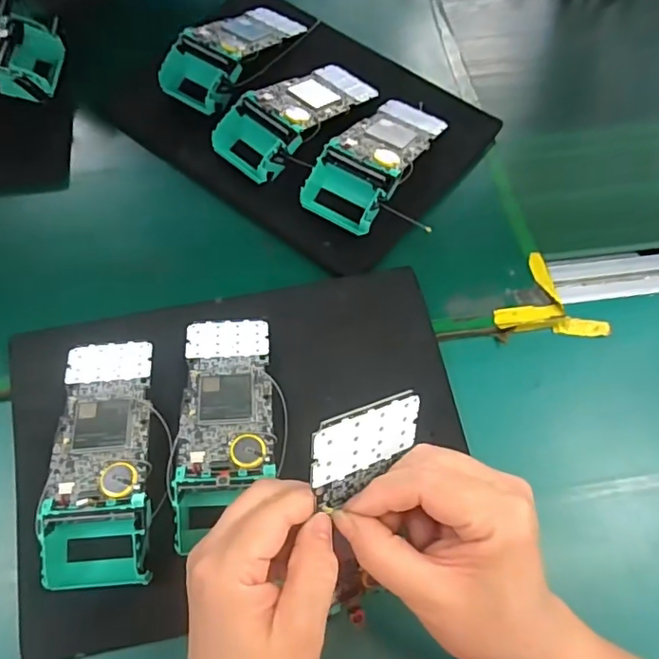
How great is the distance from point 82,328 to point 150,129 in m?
0.24

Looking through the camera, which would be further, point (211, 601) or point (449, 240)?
point (449, 240)

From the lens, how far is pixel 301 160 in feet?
1.64

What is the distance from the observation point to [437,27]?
639 millimetres

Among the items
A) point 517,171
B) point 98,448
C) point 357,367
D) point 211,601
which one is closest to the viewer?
point 211,601

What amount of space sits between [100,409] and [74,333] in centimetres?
8.5

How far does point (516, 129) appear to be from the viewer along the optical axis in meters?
0.82

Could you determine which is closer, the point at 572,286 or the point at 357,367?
the point at 357,367

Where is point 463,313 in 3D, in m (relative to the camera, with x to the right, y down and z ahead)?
(0.115, -0.013, 0.468)

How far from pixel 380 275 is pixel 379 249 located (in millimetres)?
28

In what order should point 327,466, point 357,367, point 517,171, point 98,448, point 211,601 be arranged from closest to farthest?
1. point 211,601
2. point 327,466
3. point 98,448
4. point 357,367
5. point 517,171

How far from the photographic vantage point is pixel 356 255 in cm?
48.1

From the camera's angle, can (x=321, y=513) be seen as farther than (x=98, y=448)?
No

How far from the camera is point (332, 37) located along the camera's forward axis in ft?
2.02

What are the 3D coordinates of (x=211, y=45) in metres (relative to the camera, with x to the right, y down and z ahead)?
(-0.118, -0.282, 0.529)

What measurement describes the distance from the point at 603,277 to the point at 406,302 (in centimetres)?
20.7

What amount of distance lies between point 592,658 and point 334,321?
0.923 feet

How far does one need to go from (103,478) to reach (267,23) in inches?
20.50

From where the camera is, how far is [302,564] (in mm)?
239

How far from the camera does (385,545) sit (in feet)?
0.81

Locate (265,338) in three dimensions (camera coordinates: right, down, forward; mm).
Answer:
(-52, 8, 426)

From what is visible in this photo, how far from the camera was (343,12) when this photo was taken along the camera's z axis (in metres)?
0.65

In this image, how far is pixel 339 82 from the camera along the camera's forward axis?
0.56 m
